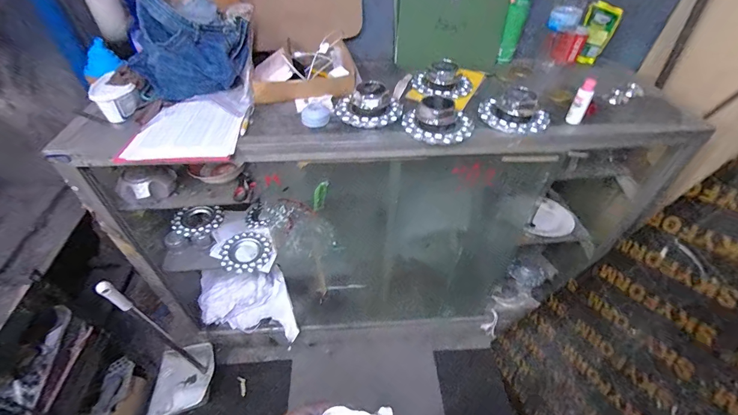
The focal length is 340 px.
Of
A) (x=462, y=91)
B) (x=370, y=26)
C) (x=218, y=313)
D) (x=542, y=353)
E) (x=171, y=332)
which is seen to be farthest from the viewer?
(x=171, y=332)

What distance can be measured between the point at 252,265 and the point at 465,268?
28.60 inches

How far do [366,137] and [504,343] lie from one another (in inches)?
42.96

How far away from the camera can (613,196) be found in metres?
1.252

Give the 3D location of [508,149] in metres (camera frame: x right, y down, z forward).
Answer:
(0.325, -0.135, 0.790)

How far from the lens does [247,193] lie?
3.225ft

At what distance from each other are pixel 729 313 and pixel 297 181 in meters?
1.052

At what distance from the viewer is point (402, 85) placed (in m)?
0.948

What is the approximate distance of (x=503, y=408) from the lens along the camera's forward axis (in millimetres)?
1330

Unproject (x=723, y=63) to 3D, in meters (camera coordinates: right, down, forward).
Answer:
(0.916, -0.372, 0.876)

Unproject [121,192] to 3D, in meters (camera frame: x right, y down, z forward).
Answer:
(-0.653, -0.040, 0.892)

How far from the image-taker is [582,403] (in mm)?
1022

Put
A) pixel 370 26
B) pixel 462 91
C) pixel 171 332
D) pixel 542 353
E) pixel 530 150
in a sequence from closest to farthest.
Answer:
pixel 530 150
pixel 462 91
pixel 370 26
pixel 542 353
pixel 171 332

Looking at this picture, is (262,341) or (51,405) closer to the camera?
(51,405)

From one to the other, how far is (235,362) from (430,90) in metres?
1.303

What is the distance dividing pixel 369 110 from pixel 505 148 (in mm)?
337

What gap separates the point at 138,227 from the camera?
44.06 inches

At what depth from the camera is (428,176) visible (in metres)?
0.859

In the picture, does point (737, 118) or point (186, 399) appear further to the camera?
point (186, 399)

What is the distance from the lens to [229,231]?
1210 millimetres

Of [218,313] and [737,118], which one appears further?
[218,313]

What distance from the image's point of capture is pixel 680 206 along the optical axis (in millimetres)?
826

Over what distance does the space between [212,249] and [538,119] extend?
1.073 metres
